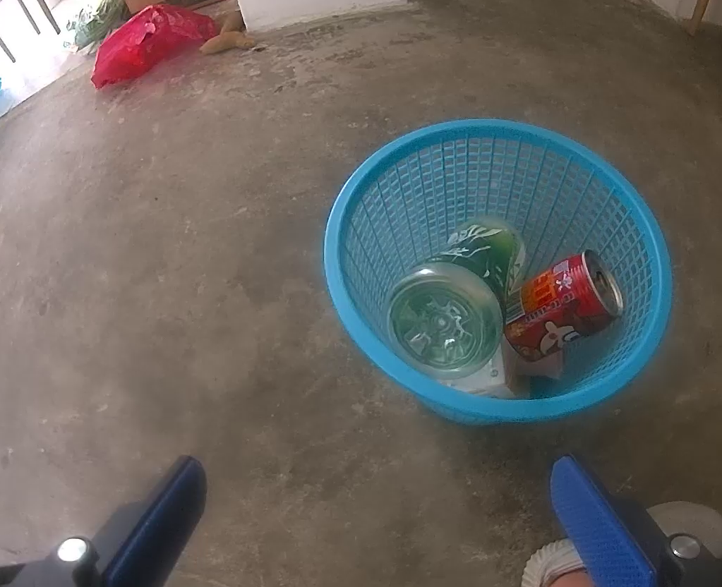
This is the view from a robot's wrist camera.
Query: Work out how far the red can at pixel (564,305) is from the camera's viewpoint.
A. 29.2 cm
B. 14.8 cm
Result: A.
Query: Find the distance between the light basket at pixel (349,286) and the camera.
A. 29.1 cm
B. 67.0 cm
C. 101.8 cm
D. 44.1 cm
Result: A.
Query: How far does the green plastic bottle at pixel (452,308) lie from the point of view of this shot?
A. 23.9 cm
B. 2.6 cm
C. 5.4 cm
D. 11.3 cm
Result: A.
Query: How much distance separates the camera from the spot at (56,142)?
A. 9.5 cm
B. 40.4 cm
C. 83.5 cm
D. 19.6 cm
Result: C.
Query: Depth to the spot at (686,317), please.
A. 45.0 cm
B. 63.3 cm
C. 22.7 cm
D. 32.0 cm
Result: A.
